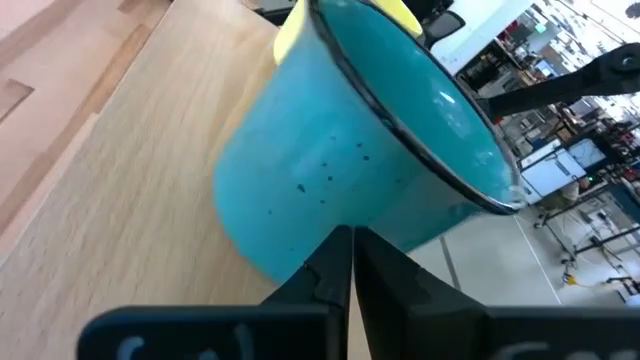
Question: What's the fingertip-to-target distance if the target is the teal mug? Use cm. Write numbers in words.
Answer: Four centimetres.

